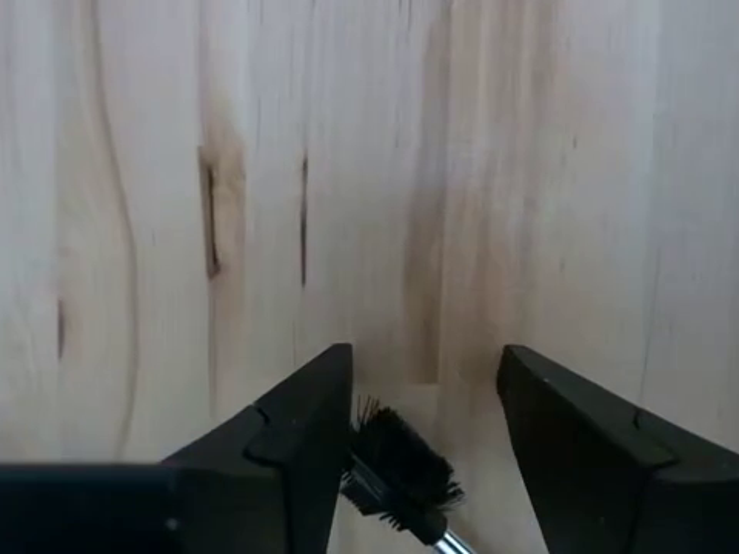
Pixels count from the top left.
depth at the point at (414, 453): 0.11 meters
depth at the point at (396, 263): 0.11 meters
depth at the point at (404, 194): 0.11 meters
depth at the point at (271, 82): 0.11 meters
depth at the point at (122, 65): 0.11 meters
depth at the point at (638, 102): 0.10 meters
